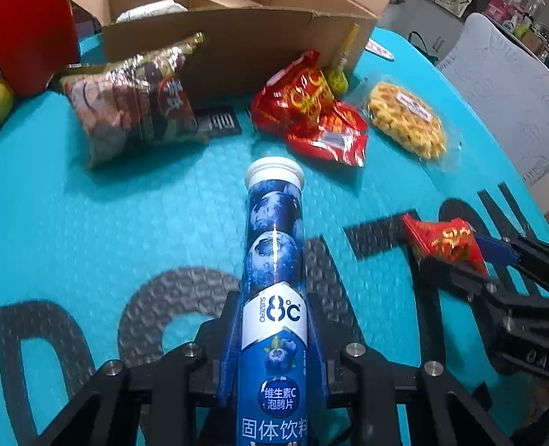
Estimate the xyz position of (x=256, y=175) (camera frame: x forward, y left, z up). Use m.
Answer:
(0.135, 0.009, 0.025)

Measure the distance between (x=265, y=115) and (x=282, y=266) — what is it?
0.361ft

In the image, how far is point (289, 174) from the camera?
133 millimetres

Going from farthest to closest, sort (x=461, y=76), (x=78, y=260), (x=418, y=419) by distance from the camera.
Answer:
(x=461, y=76) > (x=78, y=260) > (x=418, y=419)

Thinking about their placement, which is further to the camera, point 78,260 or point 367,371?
point 78,260

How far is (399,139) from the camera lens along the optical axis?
20.7cm

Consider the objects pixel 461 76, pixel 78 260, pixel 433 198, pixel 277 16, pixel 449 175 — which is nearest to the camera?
pixel 78 260

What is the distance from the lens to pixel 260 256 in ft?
0.36

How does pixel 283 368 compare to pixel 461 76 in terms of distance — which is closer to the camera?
pixel 283 368

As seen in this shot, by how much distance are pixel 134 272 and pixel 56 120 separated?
0.571ft

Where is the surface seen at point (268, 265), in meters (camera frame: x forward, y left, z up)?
(0.106, 0.003, -0.017)

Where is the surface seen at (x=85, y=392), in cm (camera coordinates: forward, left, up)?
(4.9, 5.4, -4.8)

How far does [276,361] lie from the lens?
8.5 centimetres

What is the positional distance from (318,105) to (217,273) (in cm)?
13.5

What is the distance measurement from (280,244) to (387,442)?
0.278ft

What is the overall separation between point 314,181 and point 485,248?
0.449 feet

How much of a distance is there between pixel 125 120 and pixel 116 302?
0.321 feet

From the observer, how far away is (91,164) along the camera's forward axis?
13.8 centimetres

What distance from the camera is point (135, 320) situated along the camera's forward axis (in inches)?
4.45

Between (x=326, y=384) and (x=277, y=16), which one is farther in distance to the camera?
(x=277, y=16)

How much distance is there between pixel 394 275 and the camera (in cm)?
15.2

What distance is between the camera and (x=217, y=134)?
0.18 m

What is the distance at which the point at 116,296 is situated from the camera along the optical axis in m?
0.12
